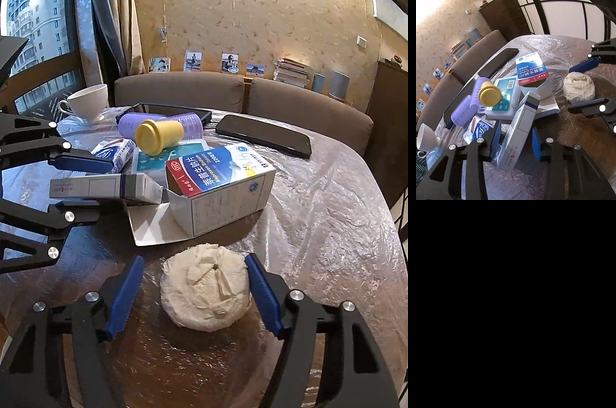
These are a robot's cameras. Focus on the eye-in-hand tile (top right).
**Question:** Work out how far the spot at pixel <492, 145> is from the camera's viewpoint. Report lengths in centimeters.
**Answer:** Estimated at 7.7cm.

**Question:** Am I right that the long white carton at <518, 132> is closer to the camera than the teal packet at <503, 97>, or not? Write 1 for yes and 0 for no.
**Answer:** 1

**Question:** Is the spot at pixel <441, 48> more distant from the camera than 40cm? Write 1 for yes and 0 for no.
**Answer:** 1

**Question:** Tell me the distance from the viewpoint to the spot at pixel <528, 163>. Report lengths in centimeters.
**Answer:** Depth: 10.7cm.

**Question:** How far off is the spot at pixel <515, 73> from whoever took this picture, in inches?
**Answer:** I'd say 8.3in.

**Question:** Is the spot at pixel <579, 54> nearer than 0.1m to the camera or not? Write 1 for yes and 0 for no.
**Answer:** 0

